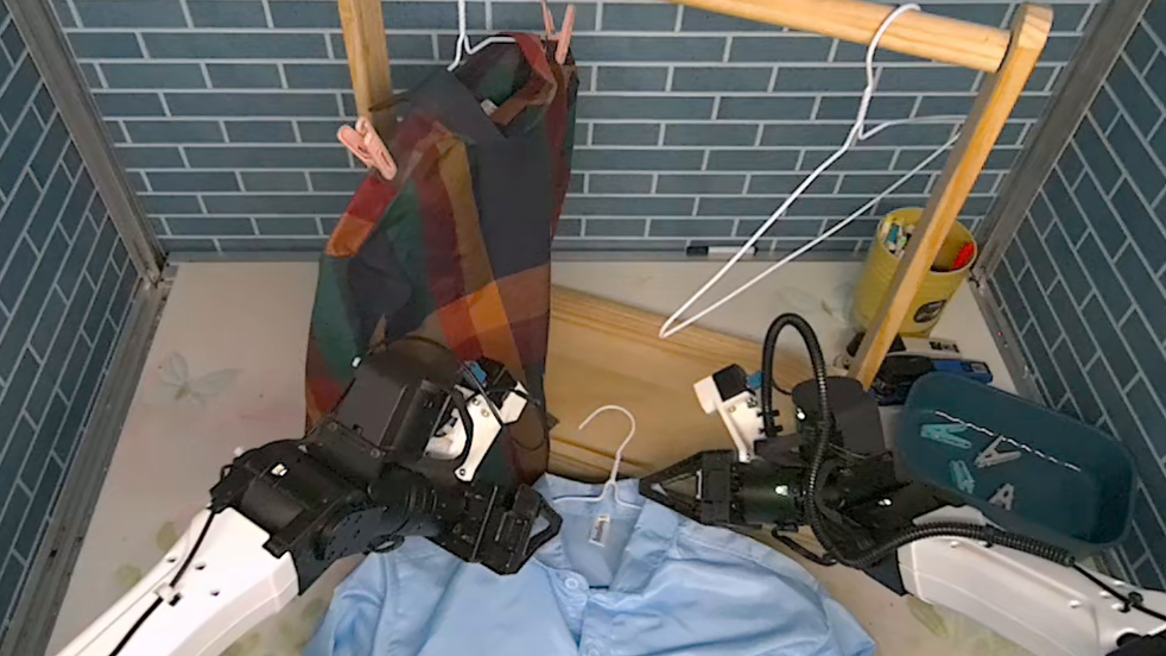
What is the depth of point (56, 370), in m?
1.045
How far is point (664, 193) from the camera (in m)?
1.189
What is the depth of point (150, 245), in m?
1.231
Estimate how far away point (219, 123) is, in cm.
110.4
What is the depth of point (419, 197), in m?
0.739
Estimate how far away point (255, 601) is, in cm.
49.6
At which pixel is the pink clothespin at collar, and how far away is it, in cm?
(563, 35), 88.0 cm
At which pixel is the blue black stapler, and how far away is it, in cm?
(891, 386), 106.7 cm
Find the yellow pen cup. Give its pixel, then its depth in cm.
(899, 237), 108.3 cm
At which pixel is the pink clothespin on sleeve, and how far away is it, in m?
(363, 145), 0.664 m
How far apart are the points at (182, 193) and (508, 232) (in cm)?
58.0
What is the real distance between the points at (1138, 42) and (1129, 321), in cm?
31.1
